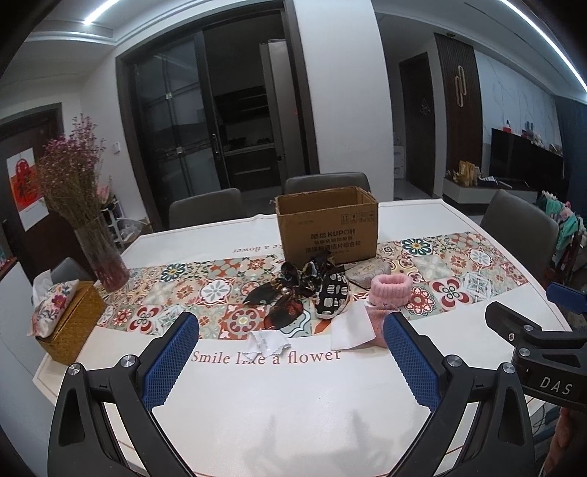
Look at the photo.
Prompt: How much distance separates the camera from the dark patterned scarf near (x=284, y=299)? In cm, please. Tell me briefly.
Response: The dark patterned scarf near (x=284, y=299) has a depth from the camera of 45.1 centimetres.

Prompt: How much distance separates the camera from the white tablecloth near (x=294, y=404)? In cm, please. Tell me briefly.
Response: The white tablecloth near (x=294, y=404) has a depth from the camera of 27.9 centimetres.

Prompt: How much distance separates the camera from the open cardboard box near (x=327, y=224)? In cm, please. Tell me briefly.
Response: The open cardboard box near (x=327, y=224) has a depth from the camera of 49.1 centimetres.

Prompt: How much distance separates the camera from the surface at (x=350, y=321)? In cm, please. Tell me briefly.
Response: The surface at (x=350, y=321) has a depth from the camera of 36.9 centimetres.

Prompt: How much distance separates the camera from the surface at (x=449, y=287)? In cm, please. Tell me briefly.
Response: The surface at (x=449, y=287) has a depth from the camera of 41.4 centimetres.

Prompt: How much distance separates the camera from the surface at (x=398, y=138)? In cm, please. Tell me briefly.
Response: The surface at (x=398, y=138) has a depth from the camera of 324.5 centimetres.

